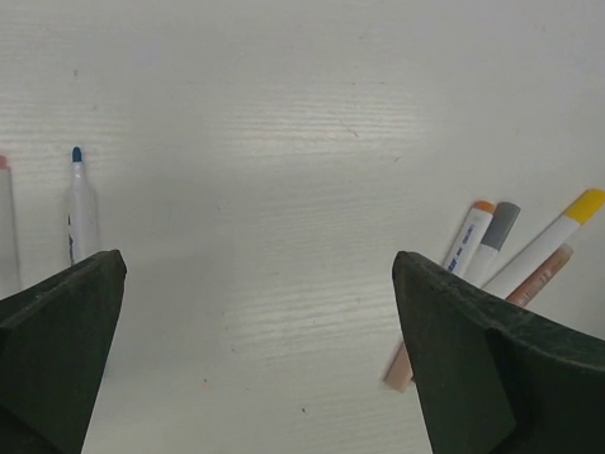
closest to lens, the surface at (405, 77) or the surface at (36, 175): the surface at (36, 175)
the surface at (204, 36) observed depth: 240 millimetres
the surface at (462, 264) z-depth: 297 millimetres
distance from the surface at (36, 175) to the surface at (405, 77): 199 millimetres
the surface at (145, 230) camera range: 239 millimetres
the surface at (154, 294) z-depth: 244 millimetres
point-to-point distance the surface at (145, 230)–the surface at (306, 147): 93 millimetres
